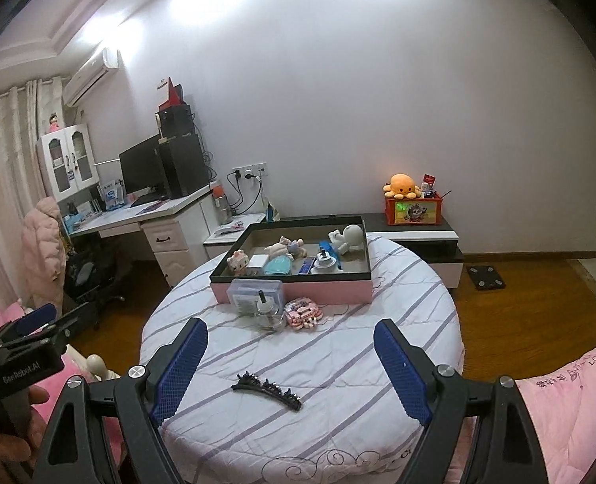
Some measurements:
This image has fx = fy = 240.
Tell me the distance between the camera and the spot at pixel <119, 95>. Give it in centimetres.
138 centimetres
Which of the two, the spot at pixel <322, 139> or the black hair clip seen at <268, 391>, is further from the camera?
the spot at pixel <322, 139>
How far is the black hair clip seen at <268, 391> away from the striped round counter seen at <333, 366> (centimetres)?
9 centimetres
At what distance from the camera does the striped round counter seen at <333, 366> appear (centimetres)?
28 centimetres
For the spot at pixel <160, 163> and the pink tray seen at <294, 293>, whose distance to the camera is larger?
the spot at pixel <160, 163>
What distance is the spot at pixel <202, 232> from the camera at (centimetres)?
141 centimetres
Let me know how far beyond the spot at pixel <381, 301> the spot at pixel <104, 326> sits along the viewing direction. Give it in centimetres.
104 centimetres
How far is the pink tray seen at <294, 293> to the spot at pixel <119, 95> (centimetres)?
226 centimetres
